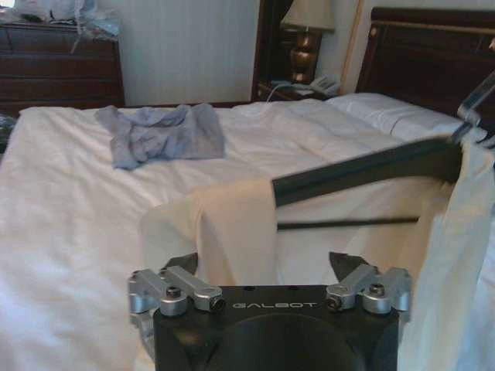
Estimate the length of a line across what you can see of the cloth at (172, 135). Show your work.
Physical span ≈ 42.5 cm
Edge pixels: (113, 137), (222, 135)
Apparent span = √((222 − 113)² + (137 − 135)²) = 109 px
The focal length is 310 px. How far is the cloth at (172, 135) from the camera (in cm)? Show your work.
Distance from the camera = focal length × physical span / apparent span = 310 × 42.5 / 109 = 120.9 cm
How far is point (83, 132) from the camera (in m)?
1.204
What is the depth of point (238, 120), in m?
1.602
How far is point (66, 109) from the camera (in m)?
1.389
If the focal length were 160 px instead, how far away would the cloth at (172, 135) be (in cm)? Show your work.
Distance from the camera = focal length × physical span / apparent span = 160 × 42.5 / 109 = 62.4 cm
